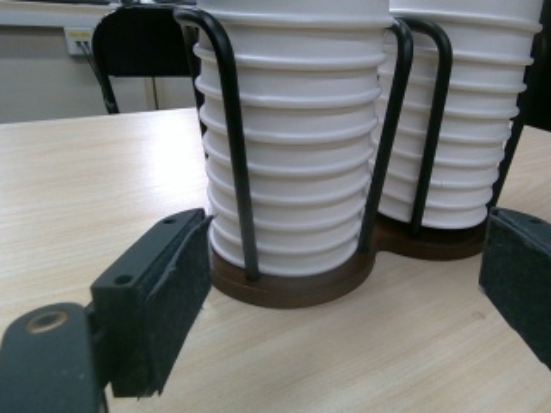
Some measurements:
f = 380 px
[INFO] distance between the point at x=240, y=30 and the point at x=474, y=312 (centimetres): 17
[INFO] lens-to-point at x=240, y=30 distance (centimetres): 14
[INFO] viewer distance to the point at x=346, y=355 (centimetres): 16
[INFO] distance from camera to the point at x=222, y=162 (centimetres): 17
